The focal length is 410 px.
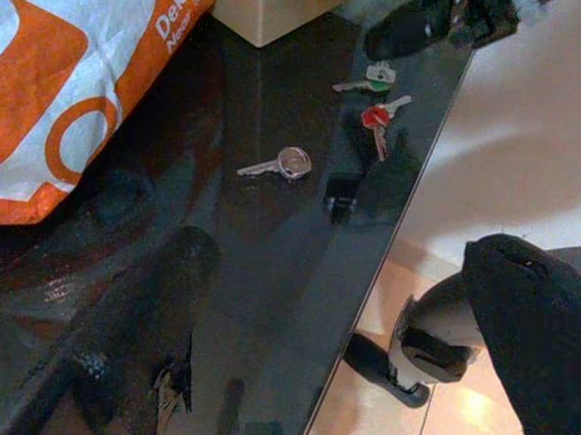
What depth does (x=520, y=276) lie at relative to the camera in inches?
3.18

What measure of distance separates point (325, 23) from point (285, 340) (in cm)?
29.9

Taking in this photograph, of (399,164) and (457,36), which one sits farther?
(399,164)

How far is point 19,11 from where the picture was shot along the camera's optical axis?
0.184 m

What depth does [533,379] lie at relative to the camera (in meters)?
0.074

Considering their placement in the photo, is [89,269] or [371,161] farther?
[371,161]

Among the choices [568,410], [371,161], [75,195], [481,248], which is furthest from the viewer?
[371,161]

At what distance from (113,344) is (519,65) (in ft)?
1.819

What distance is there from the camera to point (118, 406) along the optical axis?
0.063 m

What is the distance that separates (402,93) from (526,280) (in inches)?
11.78

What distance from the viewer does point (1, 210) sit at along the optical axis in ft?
0.743

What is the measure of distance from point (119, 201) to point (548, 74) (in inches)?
19.43

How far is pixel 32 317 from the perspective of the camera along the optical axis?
0.232 metres

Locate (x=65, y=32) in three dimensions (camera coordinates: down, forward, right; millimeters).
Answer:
(-94, 207, -114)

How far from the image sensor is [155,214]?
0.271m

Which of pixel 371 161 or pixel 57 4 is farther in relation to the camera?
pixel 371 161

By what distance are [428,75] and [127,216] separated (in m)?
0.278

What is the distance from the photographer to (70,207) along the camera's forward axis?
0.875ft

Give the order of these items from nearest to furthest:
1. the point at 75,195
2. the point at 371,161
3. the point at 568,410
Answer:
the point at 568,410 < the point at 75,195 < the point at 371,161

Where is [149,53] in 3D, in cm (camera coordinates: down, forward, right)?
(-11.1, 27.5, -9.4)

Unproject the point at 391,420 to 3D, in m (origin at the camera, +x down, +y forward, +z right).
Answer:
(0.400, 0.789, 0.198)

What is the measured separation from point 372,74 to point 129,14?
0.198m

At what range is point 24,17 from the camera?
187 mm
